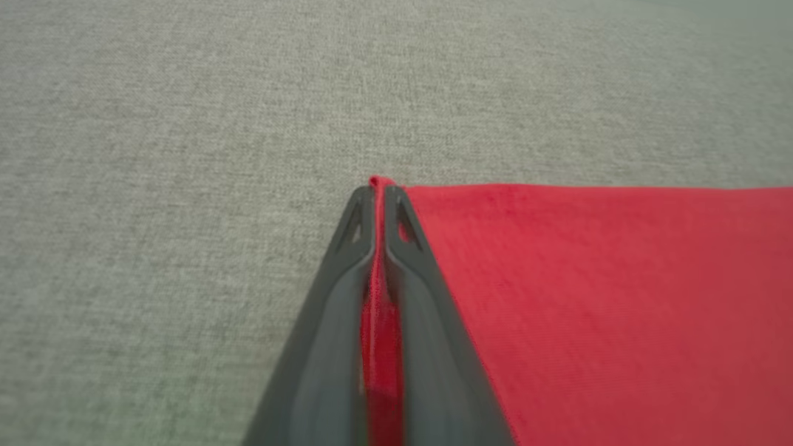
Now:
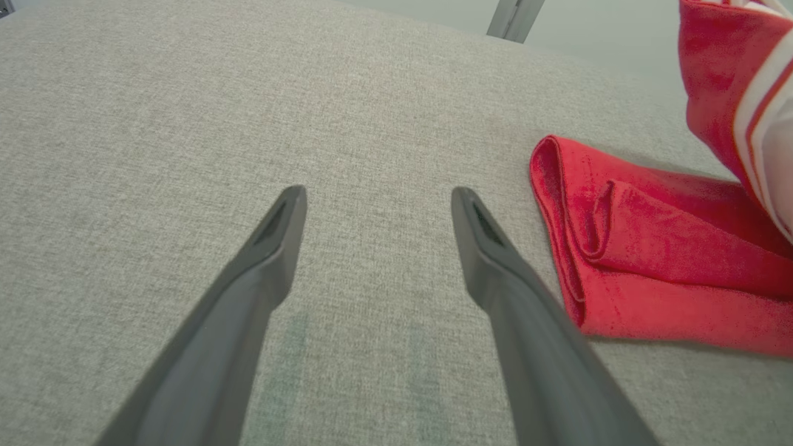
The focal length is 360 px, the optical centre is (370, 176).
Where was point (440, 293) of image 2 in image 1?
out of view
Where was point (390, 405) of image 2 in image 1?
out of view
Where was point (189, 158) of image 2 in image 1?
out of view
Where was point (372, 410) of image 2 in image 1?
out of view
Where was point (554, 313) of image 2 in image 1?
on the gripper
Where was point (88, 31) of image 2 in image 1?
out of view
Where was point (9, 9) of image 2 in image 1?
out of view
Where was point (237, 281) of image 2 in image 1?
on the gripper
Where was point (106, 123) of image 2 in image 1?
out of view
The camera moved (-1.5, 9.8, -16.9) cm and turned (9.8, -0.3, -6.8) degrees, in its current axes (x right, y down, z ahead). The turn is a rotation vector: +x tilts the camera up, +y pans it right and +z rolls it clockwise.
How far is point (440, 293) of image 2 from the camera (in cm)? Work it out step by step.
Same point in image 1: out of view, so can't triangulate
Depth ≈ 16.0 cm
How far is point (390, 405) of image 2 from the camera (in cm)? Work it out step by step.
Same point in image 1: out of view, so can't triangulate
Depth ≈ 12.9 cm
